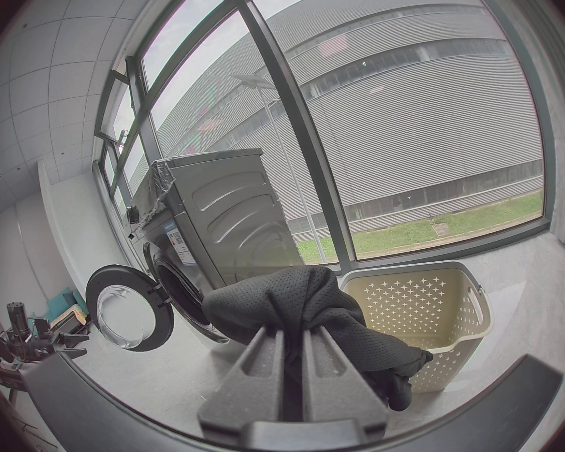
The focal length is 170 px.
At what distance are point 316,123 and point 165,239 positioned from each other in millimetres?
892

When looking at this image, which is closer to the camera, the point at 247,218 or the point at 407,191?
the point at 247,218

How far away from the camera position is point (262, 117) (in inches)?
35.27

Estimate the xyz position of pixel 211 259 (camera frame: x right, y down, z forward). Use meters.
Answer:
(-0.161, 0.077, 0.365)

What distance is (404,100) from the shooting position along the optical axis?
0.588 metres

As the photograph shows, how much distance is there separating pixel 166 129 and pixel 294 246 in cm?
173.0

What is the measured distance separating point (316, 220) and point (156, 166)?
2.883 ft

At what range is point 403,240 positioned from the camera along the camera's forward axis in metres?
0.866

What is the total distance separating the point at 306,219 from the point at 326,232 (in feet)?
0.483

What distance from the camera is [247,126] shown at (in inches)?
38.07

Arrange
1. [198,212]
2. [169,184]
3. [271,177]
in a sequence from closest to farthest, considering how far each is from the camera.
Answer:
1. [169,184]
2. [198,212]
3. [271,177]

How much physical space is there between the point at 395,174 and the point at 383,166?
0.255 feet

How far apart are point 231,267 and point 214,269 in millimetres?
52

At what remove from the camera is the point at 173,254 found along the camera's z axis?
15.07 inches

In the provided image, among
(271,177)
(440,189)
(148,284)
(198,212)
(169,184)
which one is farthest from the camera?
(271,177)

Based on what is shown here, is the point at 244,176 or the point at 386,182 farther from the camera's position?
the point at 386,182

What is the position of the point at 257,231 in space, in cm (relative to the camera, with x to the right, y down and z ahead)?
(-7.6, 1.8, 50.9)

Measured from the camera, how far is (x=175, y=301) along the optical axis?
63.3 centimetres

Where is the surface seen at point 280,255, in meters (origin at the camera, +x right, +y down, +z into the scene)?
(-0.009, 0.102, 0.579)

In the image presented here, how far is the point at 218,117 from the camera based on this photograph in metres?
1.029

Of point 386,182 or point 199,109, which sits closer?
point 386,182

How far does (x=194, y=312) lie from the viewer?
0.638 m

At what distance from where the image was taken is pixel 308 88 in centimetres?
75.9
